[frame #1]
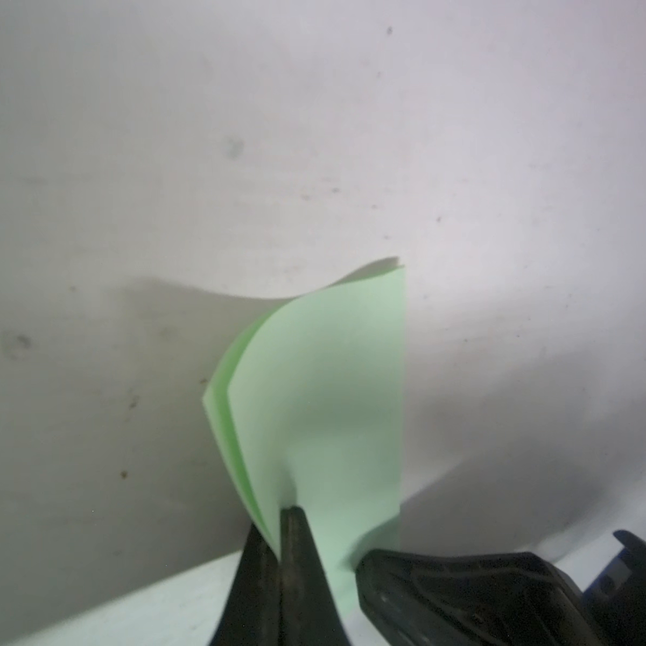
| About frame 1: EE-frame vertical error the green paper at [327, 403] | Up by 3.0 cm |
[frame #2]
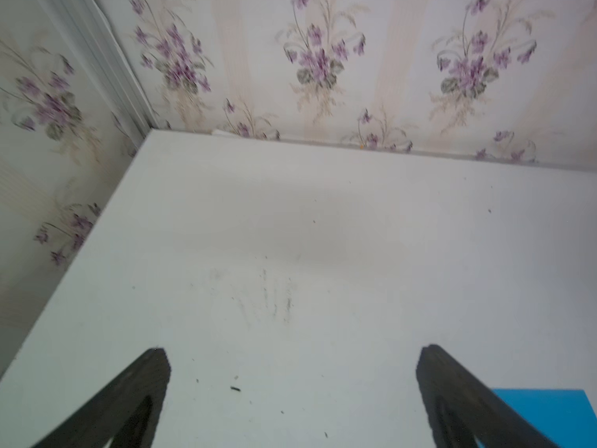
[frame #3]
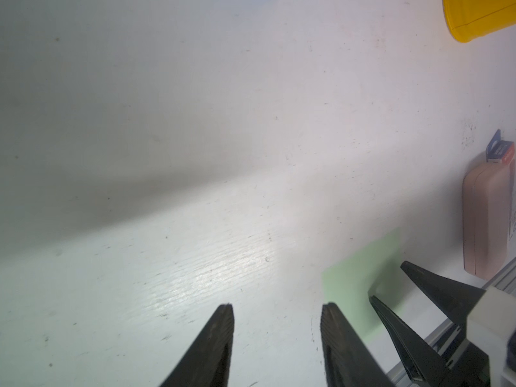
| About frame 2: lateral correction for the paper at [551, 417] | Right by 24.7 cm |
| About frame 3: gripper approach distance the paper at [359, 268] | 11.1 cm |
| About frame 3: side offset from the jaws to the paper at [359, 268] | Right by 8.6 cm |
